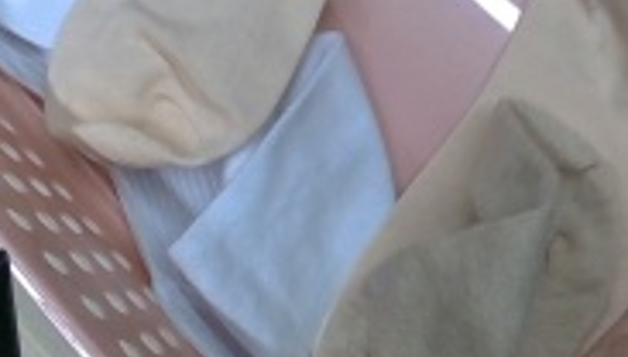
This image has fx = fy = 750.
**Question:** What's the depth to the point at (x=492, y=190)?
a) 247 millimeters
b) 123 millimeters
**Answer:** a)

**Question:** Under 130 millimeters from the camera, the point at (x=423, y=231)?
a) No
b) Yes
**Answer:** a)

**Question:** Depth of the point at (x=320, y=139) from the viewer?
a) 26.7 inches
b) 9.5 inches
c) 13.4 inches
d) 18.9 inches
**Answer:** b)

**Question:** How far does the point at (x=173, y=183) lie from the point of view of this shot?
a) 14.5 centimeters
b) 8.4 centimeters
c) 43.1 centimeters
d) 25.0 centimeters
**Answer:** d)

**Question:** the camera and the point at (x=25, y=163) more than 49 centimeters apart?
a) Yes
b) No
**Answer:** b)

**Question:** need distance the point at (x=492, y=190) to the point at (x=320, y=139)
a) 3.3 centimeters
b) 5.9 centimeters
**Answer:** b)

